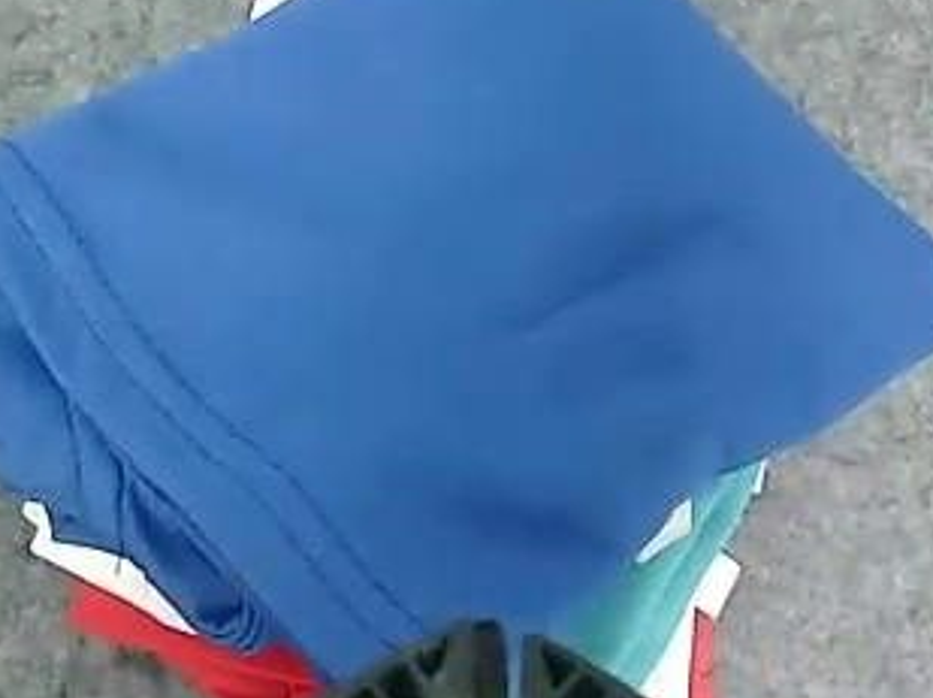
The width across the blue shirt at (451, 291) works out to 17.5 cm.
